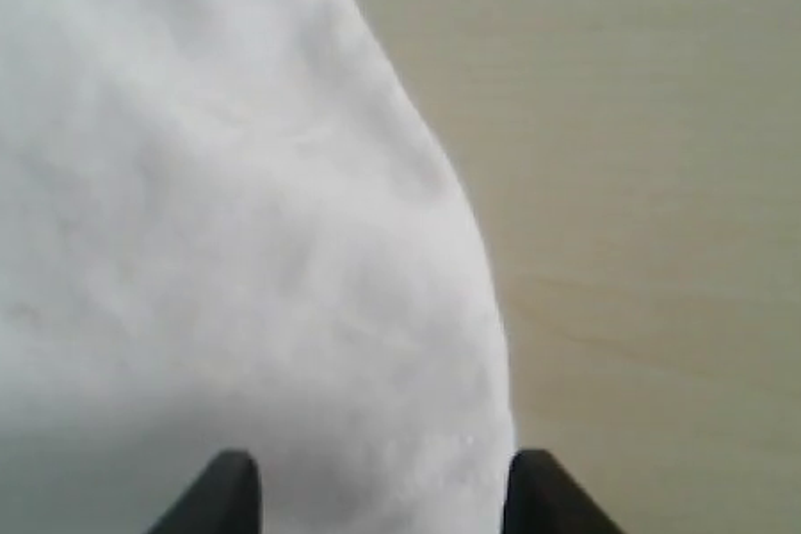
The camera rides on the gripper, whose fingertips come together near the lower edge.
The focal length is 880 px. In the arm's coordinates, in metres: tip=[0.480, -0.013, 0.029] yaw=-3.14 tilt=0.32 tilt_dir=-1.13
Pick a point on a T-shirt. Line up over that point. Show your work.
T-shirt: pixel (93, 193)
Where the gripper would land: (409, 454)
Offset right in the image: about -0.057 m
Offset up in the image: about 0.044 m
Image right, in the arm's axes = (cos(yaw), sin(yaw)) = (cos(-3.14), sin(-3.14)) = (-1.000, -0.002)
Image up, in the arm's axes = (-sin(yaw), cos(yaw)) = (0.002, -1.000)
Move = offset right * image right + offset up * image up = -0.057 * (-1.000, -0.002) + 0.044 * (0.002, -1.000) = (0.057, -0.044) m
Target = tip + move = (0.480, -0.013) + (0.057, -0.044) = (0.537, -0.057) m
Distance to move = sqrt(0.057^2 + (-0.044)^2) = 0.072 m
Lined up already (within 0.02 m)? 0.072 >= 0.02, so no
